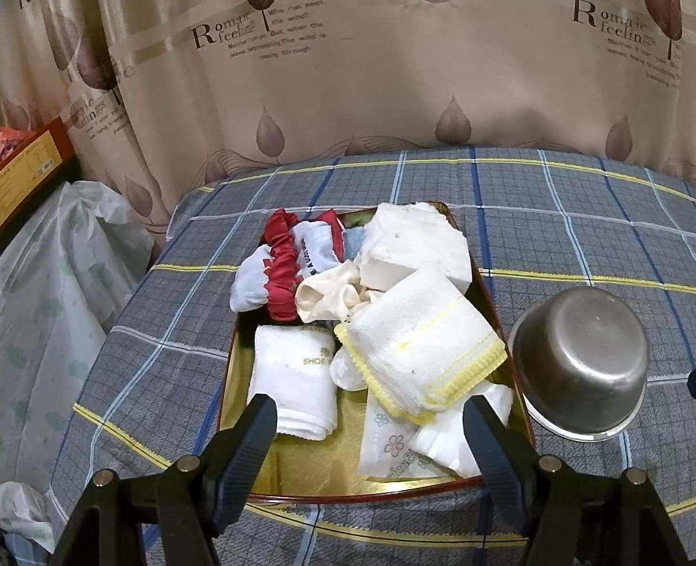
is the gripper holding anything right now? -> no, its jaws are open and there's nothing gripped between them.
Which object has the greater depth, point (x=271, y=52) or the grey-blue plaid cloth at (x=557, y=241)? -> Point (x=271, y=52)
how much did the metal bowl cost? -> i can't tell what the bowl cost just from a photo.
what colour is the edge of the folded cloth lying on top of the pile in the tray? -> its edge is yellow.
